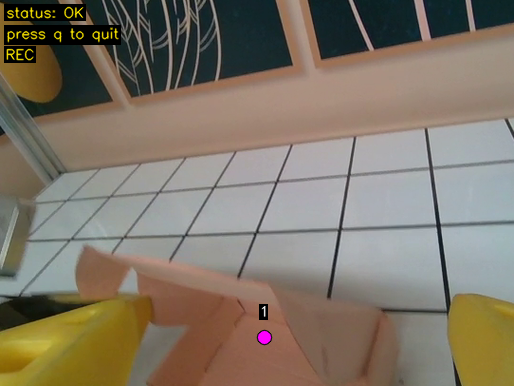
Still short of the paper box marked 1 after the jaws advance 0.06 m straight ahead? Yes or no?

Yes

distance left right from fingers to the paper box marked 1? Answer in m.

Left by 0.018 m

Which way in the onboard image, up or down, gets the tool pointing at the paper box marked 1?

Down

